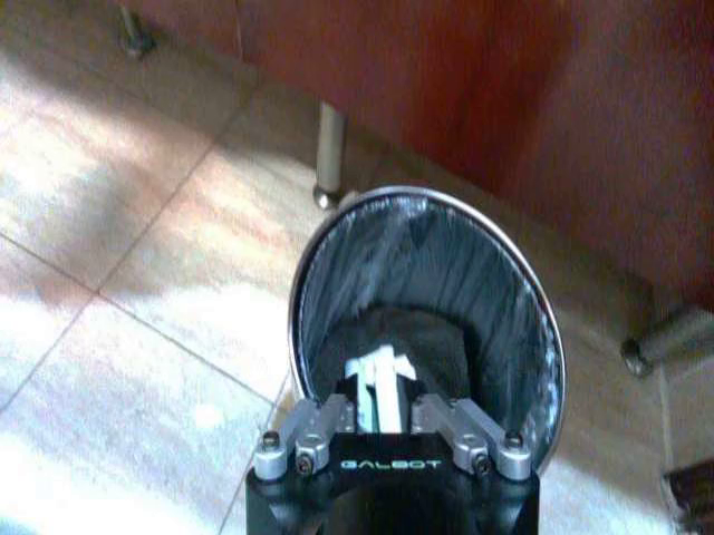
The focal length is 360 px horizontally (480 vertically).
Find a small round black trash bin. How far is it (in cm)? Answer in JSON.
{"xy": [405, 247], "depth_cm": 39.7}
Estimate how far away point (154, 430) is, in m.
0.47
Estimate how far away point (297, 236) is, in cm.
63.5
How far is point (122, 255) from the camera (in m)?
0.57
